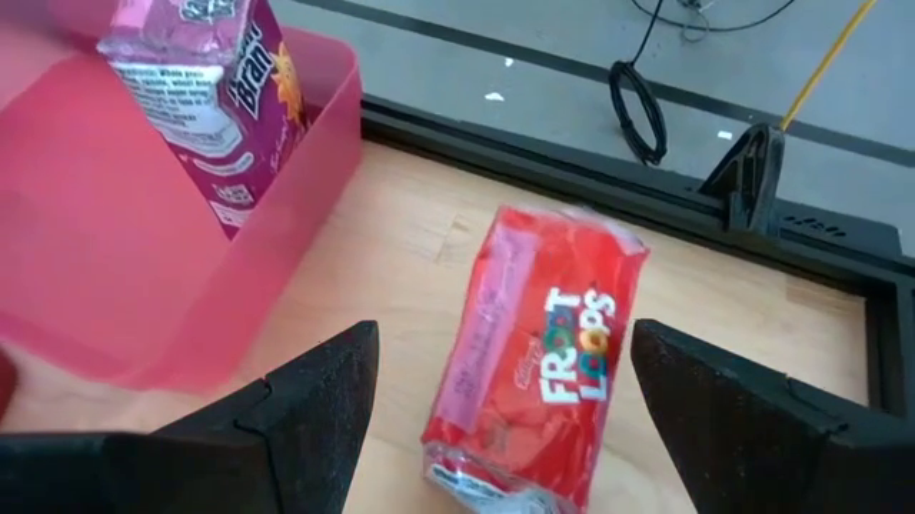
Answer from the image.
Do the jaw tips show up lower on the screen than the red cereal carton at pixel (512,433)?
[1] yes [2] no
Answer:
2
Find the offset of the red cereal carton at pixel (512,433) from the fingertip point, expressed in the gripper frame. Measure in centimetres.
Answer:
right 0.1 cm, down 1.7 cm, back 1.2 cm
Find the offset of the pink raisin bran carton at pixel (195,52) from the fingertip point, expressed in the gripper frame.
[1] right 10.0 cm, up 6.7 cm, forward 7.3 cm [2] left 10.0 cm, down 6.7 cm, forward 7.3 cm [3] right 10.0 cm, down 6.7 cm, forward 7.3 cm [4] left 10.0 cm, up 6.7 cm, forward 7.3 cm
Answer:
4
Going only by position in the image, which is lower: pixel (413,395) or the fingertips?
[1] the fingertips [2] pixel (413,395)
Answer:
2
